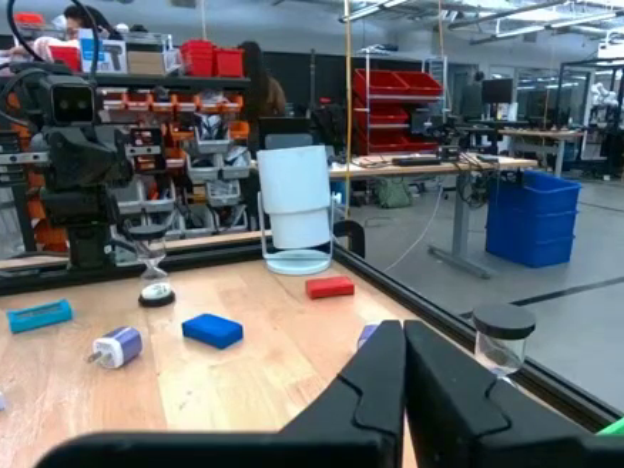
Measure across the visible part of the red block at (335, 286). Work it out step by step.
Real size: about 6.4 cm
Edge pixels: (306, 289), (353, 285)
Size in the image = sqrt((353 - 306)^2 + (289 - 285)^2) = 47 px
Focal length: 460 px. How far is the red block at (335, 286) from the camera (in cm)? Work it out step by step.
Depth = focal length * real size / size in the image = 460 * 6.4 / 47 = 62.6 cm
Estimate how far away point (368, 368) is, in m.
0.077
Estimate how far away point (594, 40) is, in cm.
540.0
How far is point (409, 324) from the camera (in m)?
0.103
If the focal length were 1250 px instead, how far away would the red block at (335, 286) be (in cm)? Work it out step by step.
Depth = focal length * real size / size in the image = 1250 * 6.4 / 47 = 170.2 cm
